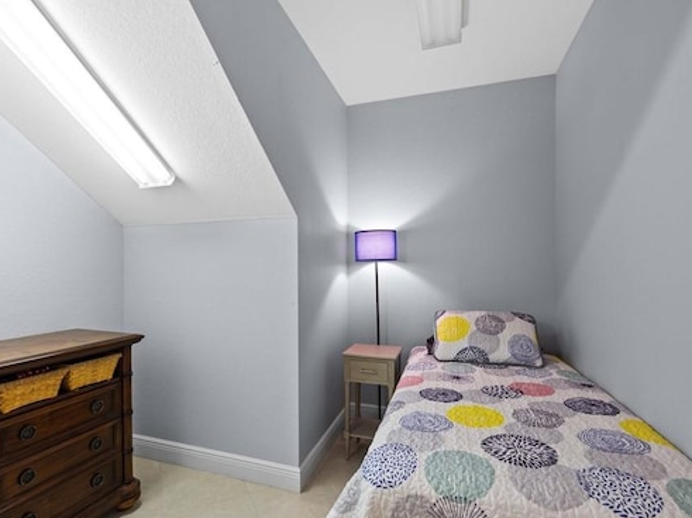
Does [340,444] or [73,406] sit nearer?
[73,406]

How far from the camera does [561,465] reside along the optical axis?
3.42ft

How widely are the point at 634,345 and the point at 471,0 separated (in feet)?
5.82

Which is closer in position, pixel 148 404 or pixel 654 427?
pixel 654 427

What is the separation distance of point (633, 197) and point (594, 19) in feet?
3.41

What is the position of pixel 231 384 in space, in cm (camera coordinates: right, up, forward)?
(-66, -73, 198)

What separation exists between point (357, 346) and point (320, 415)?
1.76 ft

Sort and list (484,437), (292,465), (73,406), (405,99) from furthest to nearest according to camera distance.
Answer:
(405,99) > (292,465) > (73,406) > (484,437)

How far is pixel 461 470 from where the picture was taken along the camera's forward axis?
101 cm

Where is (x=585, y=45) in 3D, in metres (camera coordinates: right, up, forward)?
(1.27, 1.14, 2.01)

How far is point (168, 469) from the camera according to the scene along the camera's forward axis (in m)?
2.01

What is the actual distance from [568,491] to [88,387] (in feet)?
5.87

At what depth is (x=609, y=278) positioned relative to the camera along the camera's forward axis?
1.73 meters

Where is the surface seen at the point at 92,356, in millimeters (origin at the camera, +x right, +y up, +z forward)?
(-1146, -442, 1508)

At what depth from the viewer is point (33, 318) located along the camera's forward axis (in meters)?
1.74

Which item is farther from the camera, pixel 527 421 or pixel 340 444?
pixel 340 444

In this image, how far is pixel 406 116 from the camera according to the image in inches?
109

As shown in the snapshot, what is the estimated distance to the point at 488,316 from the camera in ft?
7.43

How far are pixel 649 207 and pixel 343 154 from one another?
6.30 ft

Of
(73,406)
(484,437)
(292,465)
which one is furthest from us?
(292,465)

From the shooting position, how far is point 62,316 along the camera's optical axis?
1.87 meters

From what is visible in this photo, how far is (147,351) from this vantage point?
2.14 m

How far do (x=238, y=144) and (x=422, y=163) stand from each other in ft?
5.14
